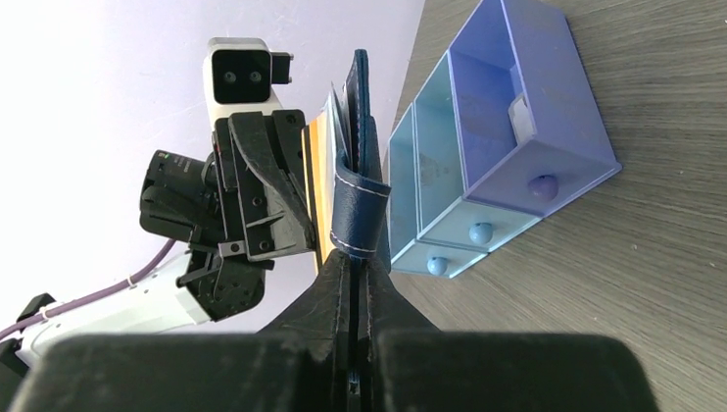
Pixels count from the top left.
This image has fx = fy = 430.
- Which sits in front relative to the camera, the point at x=157, y=287 or the point at x=85, y=213?
[1] the point at x=157, y=287
[2] the point at x=85, y=213
- 1
- how far away is the point at x=446, y=83 from the camera in this shot
[1] 424 millimeters
[2] 598 millimeters
[3] 301 millimeters
- 1
- The point at x=521, y=70 or the point at x=1, y=316, which one's closer?
[1] the point at x=521, y=70
[2] the point at x=1, y=316
- 1
- Along the viewing direction, how far away is the point at x=96, y=11?
[1] 1205 millimeters
[2] 653 millimeters
[3] 354 millimeters
- 2
- Checking: how far is the point at x=557, y=36 from my camera right now?
[1] 550 millimeters
[2] 332 millimeters
- 2
